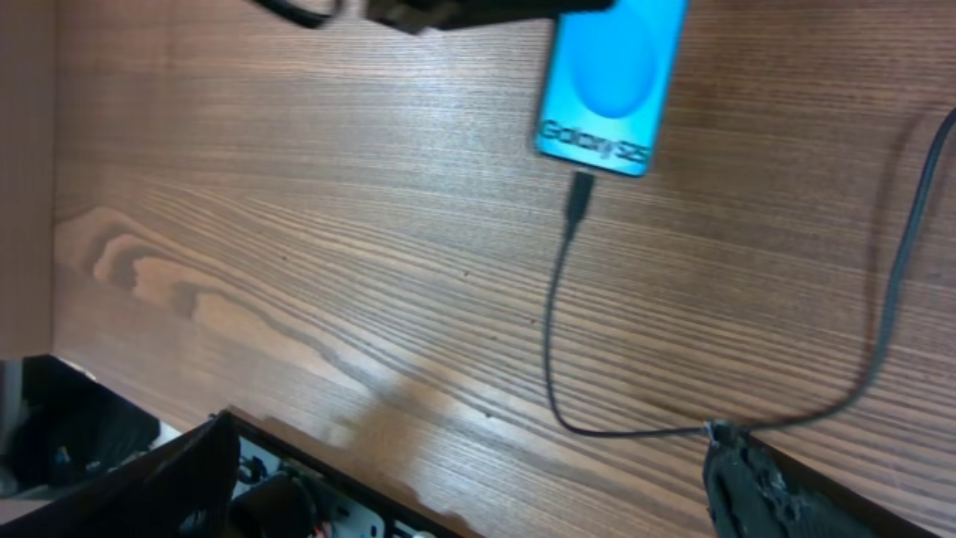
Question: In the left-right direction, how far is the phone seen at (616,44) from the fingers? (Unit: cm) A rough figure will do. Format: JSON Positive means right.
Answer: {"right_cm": 6}

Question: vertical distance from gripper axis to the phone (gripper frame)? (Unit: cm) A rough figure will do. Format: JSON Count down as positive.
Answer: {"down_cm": -7}

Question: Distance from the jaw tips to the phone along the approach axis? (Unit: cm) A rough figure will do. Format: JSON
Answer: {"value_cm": 17}

